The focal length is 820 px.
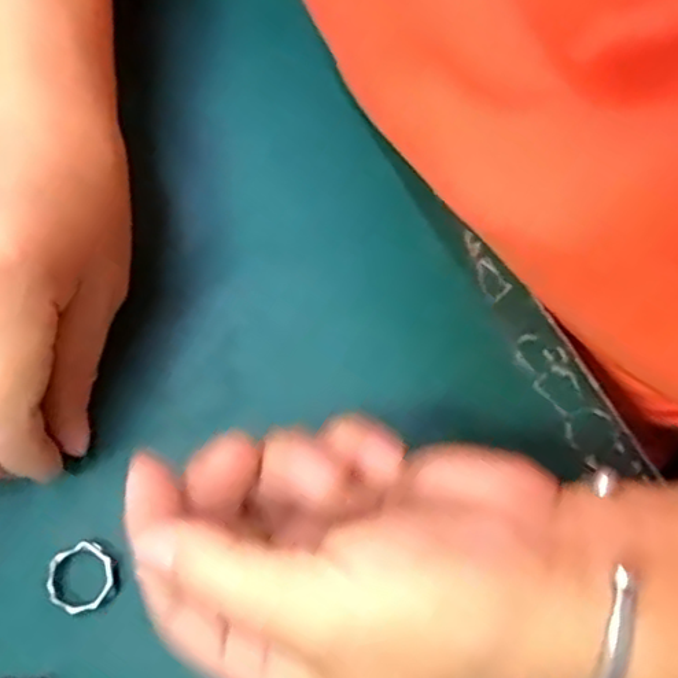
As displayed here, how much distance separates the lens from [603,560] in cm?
18.4

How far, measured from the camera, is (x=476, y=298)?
281mm

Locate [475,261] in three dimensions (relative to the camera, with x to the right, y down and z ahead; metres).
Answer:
(0.048, -0.027, 0.285)

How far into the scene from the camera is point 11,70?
236mm

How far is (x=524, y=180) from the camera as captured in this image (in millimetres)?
205

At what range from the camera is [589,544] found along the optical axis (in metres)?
0.188

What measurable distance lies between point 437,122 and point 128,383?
0.447ft

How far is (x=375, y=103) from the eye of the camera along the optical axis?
24.7 cm

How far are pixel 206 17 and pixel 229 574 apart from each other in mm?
218

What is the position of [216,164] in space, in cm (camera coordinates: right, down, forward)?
(-4.5, -6.3, 30.0)

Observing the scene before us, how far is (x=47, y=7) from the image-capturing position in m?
0.239

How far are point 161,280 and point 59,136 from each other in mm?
69

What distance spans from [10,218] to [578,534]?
0.165 metres

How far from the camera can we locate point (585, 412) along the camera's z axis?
270 millimetres

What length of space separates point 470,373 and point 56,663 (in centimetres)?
16.2

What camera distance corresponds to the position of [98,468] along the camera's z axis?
0.893 ft

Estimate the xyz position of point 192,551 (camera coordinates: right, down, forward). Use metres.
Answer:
(-0.035, 0.051, 0.194)
